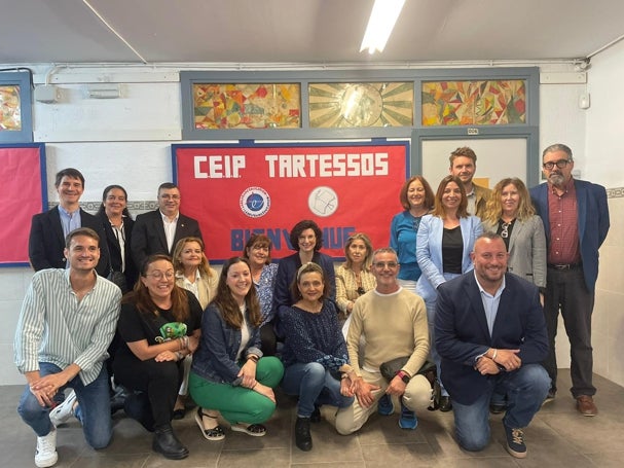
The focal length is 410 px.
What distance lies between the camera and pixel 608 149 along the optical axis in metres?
3.61

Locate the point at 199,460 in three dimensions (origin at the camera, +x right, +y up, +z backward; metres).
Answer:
(-0.66, -1.32, -2.42)

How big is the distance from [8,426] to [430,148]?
4059mm

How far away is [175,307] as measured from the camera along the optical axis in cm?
263

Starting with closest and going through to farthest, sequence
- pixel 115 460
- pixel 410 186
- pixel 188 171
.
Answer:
1. pixel 115 460
2. pixel 410 186
3. pixel 188 171

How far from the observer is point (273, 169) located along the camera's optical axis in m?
3.90

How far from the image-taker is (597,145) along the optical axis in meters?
3.74

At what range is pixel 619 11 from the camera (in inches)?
117

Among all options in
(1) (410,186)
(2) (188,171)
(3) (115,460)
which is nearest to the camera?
(3) (115,460)

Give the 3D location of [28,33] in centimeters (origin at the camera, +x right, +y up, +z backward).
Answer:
(-221, 156, -324)

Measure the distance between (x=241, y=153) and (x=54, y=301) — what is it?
2.00 m

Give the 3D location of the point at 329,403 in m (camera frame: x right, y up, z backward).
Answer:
(0.11, -1.10, -2.68)

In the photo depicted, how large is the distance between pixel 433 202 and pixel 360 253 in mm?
701

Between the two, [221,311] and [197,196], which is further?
[197,196]

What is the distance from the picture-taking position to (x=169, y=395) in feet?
8.27

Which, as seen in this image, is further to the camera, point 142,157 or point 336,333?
point 142,157

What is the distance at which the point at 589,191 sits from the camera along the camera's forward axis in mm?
2920

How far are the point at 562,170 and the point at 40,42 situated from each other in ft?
13.7

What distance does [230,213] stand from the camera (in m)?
3.90

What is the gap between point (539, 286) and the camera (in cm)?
287

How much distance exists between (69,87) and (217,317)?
9.12ft

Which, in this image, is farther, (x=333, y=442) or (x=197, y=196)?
(x=197, y=196)

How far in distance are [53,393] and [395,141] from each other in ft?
10.7
